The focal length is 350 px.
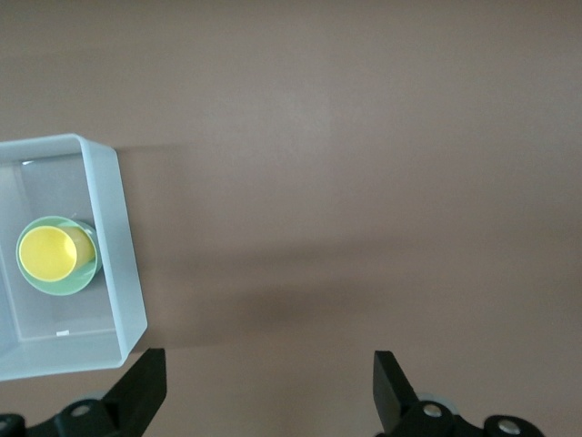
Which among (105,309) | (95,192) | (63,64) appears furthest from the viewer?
(105,309)

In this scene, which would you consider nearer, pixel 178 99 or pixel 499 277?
pixel 178 99

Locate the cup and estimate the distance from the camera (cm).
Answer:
(47, 253), 47.3 cm

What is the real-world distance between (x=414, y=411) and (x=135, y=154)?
0.550m

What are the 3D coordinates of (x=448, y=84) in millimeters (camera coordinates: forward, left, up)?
(527, -233, 208)

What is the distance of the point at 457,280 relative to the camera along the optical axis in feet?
1.916

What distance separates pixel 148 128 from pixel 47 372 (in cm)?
37.5

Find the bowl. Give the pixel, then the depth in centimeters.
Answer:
[65, 288], 49.7 centimeters

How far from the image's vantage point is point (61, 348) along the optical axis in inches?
21.43

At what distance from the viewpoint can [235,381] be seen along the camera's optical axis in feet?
2.006

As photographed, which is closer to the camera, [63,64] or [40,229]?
[40,229]

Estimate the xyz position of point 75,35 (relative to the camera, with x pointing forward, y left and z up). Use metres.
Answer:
(0.519, 0.325, 0.277)

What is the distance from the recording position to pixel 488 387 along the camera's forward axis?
61.5cm

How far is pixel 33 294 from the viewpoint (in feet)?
1.903

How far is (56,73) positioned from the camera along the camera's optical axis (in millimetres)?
527

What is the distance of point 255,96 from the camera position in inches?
21.10

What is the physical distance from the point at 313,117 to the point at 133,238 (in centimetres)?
34.6

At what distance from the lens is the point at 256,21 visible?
51.3 centimetres

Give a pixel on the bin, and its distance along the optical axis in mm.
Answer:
[114, 237], 504 mm
